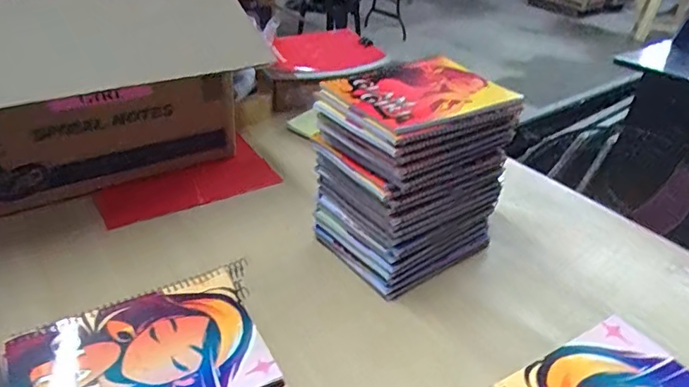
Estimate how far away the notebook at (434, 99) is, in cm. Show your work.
Edges: (320, 91), (523, 100)
Physical size ~ 24.1 cm
Size in the image = sqrt((523 - 320)**2 + (100 - 91)**2) = 203 px
Focal length ~ 510 px
Depth = focal length * physical size / size in the image = 510 * 24.1 / 203 = 60.5 cm
